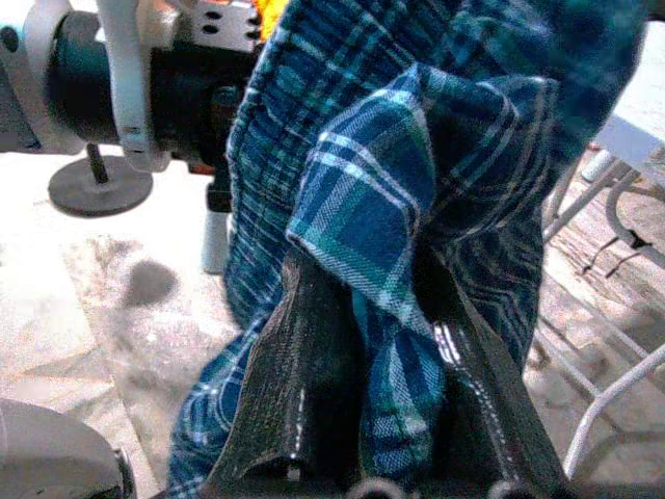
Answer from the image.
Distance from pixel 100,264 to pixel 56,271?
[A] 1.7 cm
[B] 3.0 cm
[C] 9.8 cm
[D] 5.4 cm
[C] 9.8 cm
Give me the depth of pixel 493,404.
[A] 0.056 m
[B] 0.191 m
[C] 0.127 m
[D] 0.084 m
[A] 0.056 m
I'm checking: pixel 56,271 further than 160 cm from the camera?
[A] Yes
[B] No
[B] No
